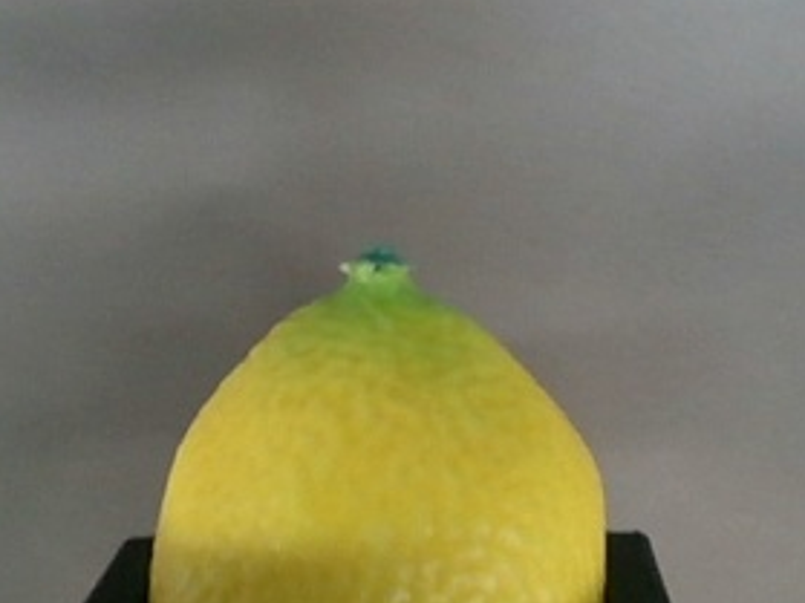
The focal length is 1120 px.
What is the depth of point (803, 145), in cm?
22.6
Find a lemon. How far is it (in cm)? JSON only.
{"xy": [379, 555], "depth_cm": 12.0}
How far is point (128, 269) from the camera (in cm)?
23.3
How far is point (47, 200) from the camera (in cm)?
23.0
